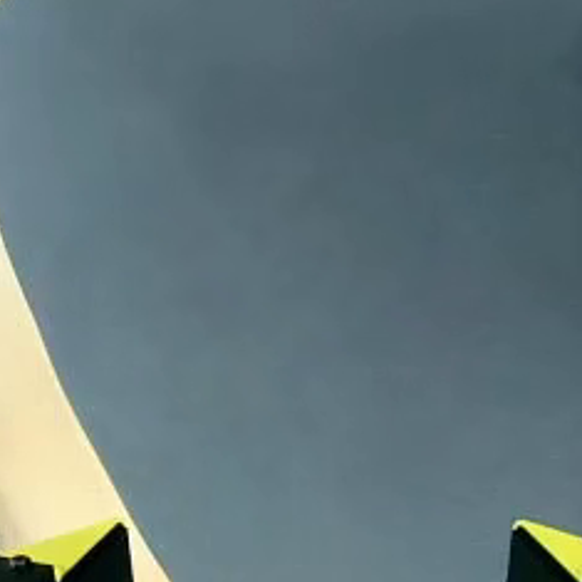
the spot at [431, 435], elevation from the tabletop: 0.0 cm
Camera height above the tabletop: 25.6 cm
